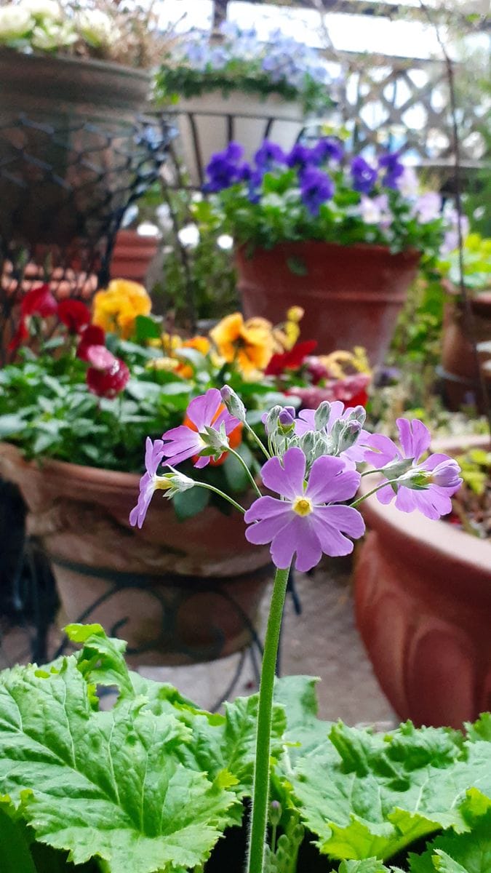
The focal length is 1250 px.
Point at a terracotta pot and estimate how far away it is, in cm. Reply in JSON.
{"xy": [330, 292], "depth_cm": 139.8}
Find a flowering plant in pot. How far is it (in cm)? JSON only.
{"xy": [326, 236], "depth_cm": 139.6}
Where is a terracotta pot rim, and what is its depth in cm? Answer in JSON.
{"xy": [331, 246], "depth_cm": 138.1}
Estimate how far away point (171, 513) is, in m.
0.985
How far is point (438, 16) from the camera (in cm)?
104.2
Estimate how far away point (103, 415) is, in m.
1.036
